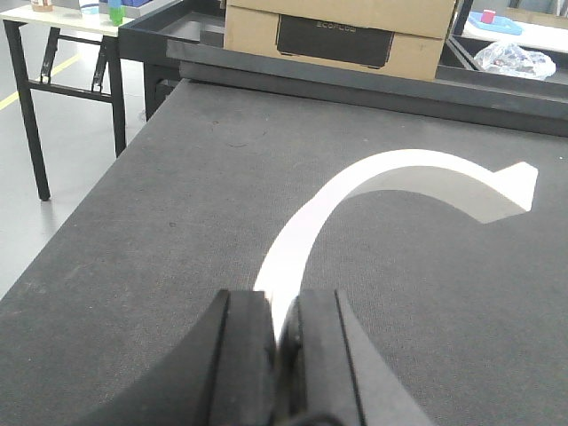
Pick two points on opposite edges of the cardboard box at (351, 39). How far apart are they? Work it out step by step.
Physical size ≈ 46.1 cm
Opposite edges: (224, 39), (444, 39)
Size in pixels = 444 - 224 = 220 px
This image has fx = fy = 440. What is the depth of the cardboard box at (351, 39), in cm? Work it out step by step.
Depth = focal length · physical size / size in pixels = 440 · 46.1 / 220 = 92.2 cm
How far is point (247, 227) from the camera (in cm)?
58.3
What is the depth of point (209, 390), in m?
0.071
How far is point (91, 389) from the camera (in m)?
0.378
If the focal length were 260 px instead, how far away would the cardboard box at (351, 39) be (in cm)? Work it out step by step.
Depth = focal length · physical size / size in pixels = 260 · 46.1 / 220 = 54.5 cm
